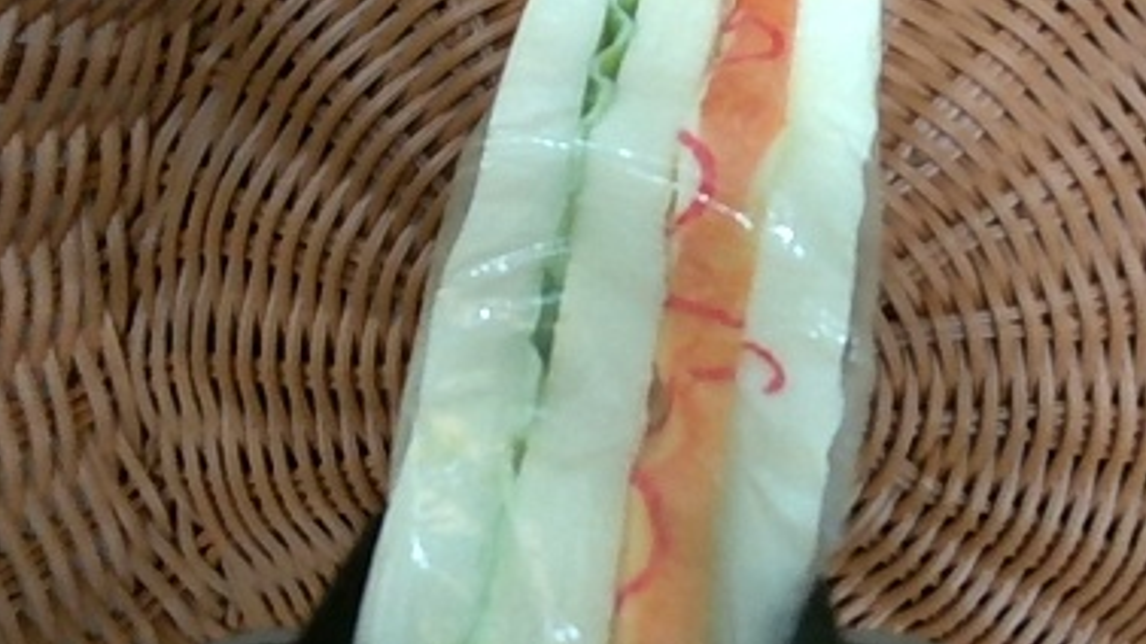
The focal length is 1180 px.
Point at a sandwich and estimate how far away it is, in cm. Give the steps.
Position in the image: (642, 359)
Endpoints: (417, 345), (861, 436)
Size in the image = sqrt((861 - 417)**2 + (436 - 345)**2) = 453 px
Real size ~ 5.4 cm
Depth = focal length * real size / size in the image = 1180 * 5.4 / 453 = 14.1 cm
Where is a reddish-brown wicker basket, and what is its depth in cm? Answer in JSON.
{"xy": [68, 214], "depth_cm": 21.0}
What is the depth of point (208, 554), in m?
0.233
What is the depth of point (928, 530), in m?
0.224
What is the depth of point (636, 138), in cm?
15.0
